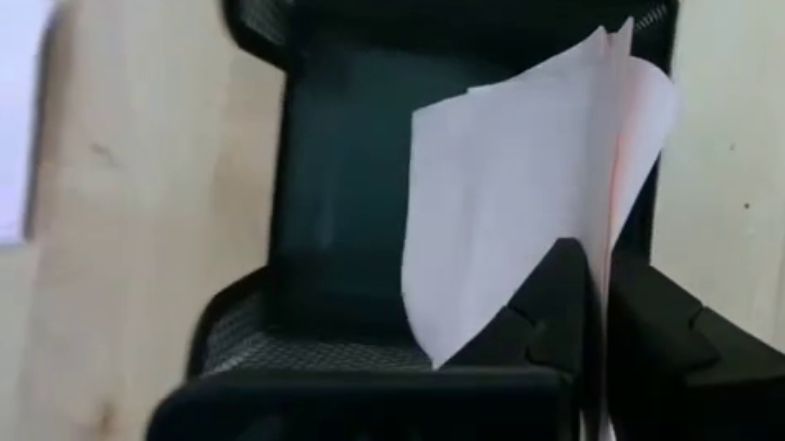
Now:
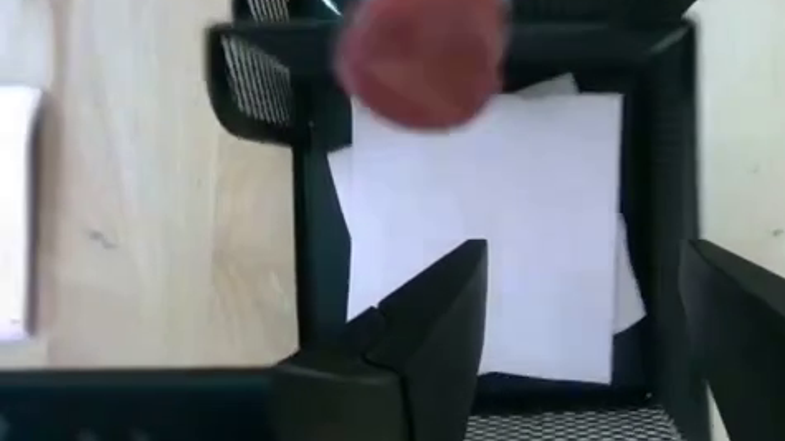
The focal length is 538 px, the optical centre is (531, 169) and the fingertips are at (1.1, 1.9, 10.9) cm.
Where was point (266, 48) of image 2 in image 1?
out of view
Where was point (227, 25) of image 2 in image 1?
out of view
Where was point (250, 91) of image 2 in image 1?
[255, 7]
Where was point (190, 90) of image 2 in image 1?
[202, 19]
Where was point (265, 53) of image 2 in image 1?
out of view
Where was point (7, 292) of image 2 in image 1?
[6, 197]
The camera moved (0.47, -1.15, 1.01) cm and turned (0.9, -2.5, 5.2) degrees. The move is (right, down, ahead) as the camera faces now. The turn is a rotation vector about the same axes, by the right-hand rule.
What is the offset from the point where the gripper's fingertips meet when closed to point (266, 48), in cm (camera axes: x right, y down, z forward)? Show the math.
Match in image 1: out of view, so can't triangulate
Depth ≈ 12.8 cm
Right of the camera = (x - centre x) * depth / focal length = (266 - 531) * 12.8 / 538 = -6.3 cm
Down from the camera = (y - centre y) * depth / focal length = (48 - 169) * 12.8 / 538 = -2.9 cm
From the fingertips = (right, down, depth) - fingertips = (-6.3, -2.9, 12.8) - (1.1, 1.9, 10.9) = (-7.4, -4.8, 1.9) cm
Is that point where the fingertips would close? no
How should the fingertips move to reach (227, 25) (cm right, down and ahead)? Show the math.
Match in image 1: out of view, so can't triangulate
Depth ≈ 11.9 cm
Right of the camera = (x - centre x) * depth / focal length = (227 - 531) * 11.9 / 538 = -6.7 cm
Down from the camera = (y - centre y) * depth / focal length = (25 - 169) * 11.9 / 538 = -3.2 cm
From the fingertips = (right, down, depth) - fingertips = (-6.7, -3.2, 11.9) - (1.1, 1.9, 10.9) = (-7.8, -5.1, 1.0) cm
Is that point where the fingertips would close? no
